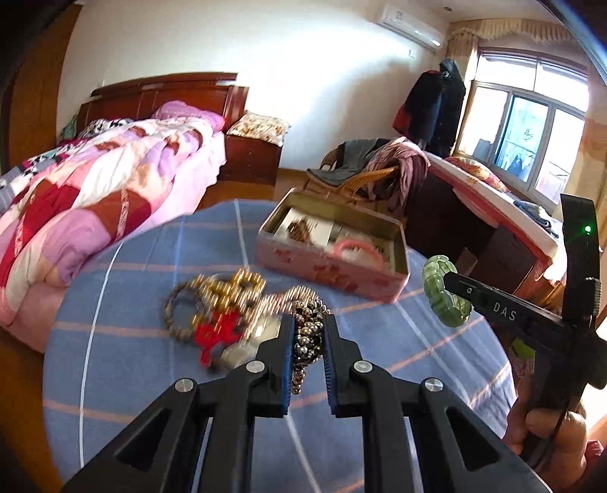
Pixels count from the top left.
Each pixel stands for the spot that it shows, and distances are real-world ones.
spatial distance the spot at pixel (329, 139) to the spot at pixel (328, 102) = 43 cm.
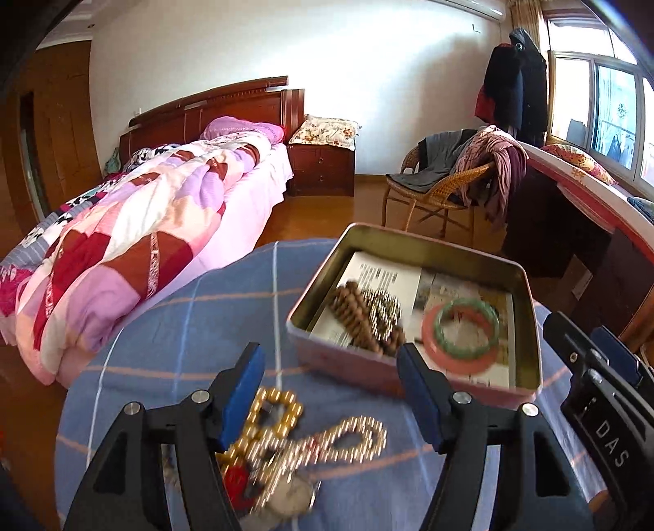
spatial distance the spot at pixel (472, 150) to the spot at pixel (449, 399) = 110 cm.
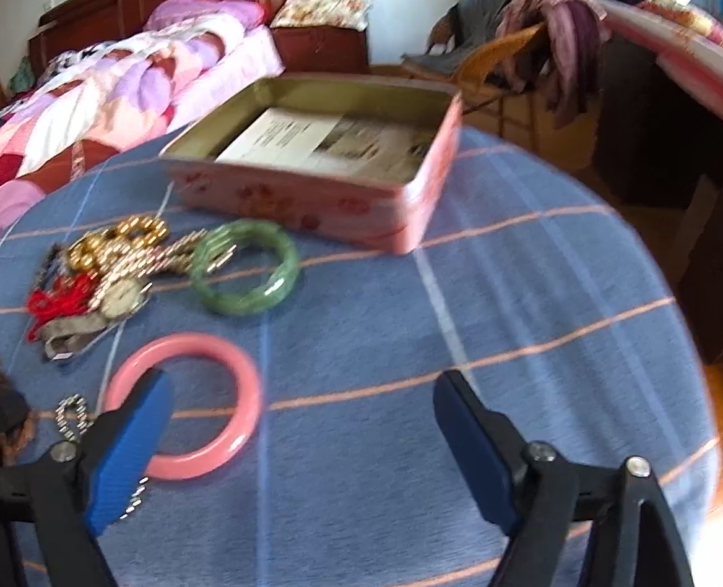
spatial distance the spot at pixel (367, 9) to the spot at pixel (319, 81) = 191 cm.
